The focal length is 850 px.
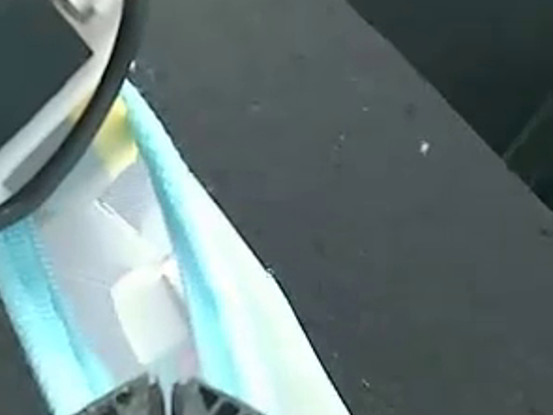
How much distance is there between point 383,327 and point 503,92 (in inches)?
13.75

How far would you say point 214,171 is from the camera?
0.401m

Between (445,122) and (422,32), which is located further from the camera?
(422,32)

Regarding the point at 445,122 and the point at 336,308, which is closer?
the point at 336,308

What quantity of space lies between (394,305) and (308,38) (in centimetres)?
18.4

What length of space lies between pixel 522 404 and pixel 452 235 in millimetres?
95

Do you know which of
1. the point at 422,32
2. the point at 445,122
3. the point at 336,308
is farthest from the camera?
the point at 422,32

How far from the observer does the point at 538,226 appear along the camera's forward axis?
482 mm

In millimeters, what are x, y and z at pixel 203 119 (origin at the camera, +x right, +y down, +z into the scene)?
(-36, -43, 421)

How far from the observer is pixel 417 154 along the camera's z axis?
478mm

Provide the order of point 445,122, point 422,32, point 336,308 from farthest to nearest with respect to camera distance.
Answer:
1. point 422,32
2. point 445,122
3. point 336,308

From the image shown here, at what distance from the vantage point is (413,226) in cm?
43.8

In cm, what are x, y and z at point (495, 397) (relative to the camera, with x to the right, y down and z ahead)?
(9.9, 8.6, 38.6)

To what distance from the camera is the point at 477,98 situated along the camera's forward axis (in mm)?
693

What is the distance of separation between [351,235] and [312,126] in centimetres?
7.2

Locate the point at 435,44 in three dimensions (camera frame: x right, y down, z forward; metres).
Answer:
(0.127, -0.130, 0.698)

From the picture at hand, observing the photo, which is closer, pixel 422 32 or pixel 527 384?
pixel 527 384

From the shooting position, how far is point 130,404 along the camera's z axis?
123 millimetres

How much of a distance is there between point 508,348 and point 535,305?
0.039m

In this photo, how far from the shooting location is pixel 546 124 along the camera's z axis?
66.2 cm

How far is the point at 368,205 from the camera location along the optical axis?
43.2 centimetres

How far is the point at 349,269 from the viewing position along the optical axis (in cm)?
39.9

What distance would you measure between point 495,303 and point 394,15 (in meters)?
0.352
